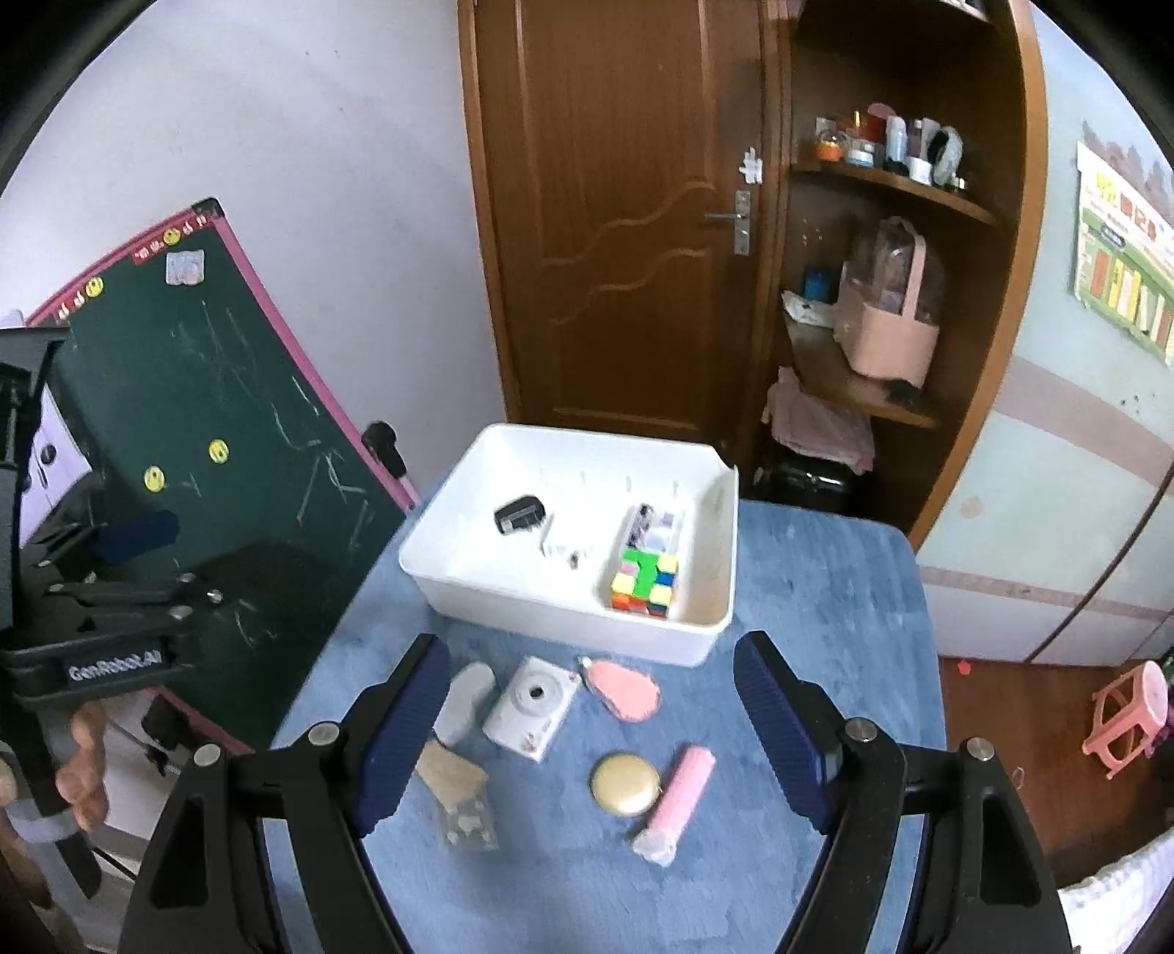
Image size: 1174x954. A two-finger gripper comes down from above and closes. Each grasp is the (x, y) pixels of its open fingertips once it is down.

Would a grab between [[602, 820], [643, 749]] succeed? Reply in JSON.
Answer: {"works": true}

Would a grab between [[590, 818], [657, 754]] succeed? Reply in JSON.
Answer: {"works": true}

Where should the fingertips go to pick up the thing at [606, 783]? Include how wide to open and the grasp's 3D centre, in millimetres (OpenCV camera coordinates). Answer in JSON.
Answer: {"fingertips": [[591, 820], [657, 752]], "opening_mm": 82, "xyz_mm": [26, 220, 324]}

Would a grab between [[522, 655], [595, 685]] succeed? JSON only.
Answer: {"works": false, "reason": "slips"}

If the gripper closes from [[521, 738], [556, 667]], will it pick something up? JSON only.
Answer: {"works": false, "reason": "finger_hits_object"}

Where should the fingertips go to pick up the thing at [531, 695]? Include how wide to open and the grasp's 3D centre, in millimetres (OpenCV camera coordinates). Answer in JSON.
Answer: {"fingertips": [[497, 693], [574, 727]], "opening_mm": 78, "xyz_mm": [-53, 171, 375]}

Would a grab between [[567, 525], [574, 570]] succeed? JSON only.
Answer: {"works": false, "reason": "slips"}

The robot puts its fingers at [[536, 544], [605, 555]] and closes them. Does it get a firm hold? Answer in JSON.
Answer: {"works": true}

